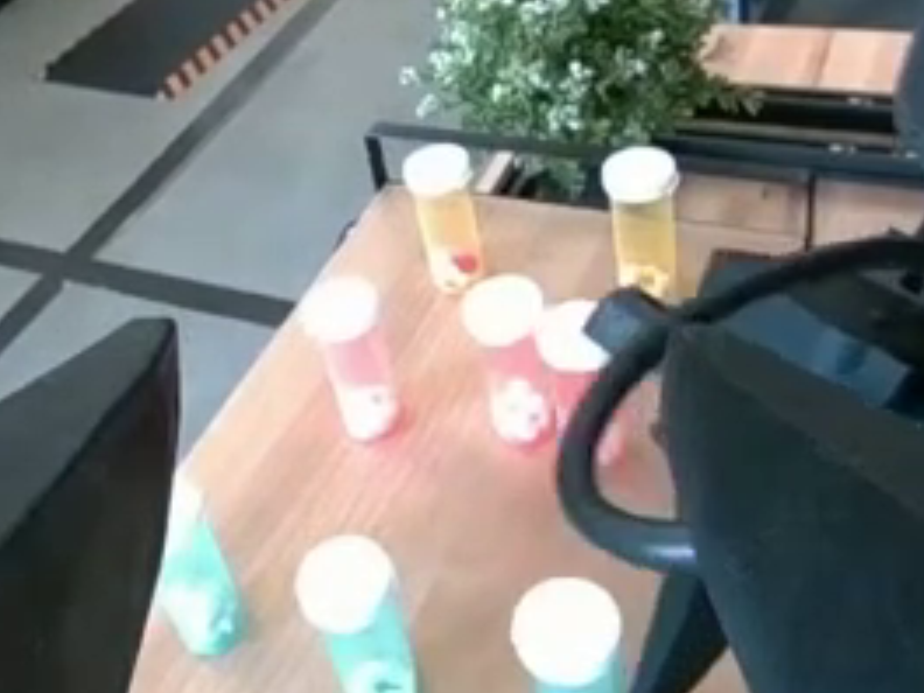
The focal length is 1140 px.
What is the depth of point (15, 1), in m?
3.441
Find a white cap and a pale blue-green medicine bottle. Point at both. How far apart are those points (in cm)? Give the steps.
White cap: pixel (568, 614), depth ≈ 28.8 cm
Pale blue-green medicine bottle: pixel (344, 579), depth ≈ 31.5 cm
Gap across the image ≈ 5.7 cm
Depth gap = 31.5 - 28.8 = 2.7 cm
Distance = √(gap across the image² + depth gap²) = √(5.7² + 2.7²) = 6.3 cm
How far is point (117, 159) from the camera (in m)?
2.573
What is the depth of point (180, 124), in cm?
263.1
